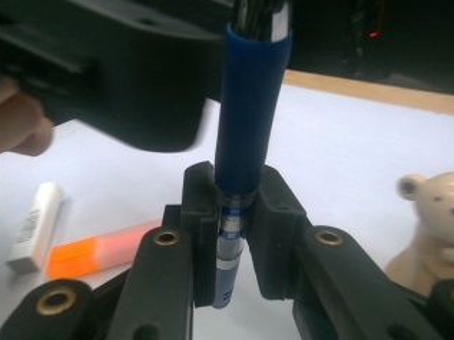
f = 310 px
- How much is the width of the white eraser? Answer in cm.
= 2
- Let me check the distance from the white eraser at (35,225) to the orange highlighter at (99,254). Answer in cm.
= 7
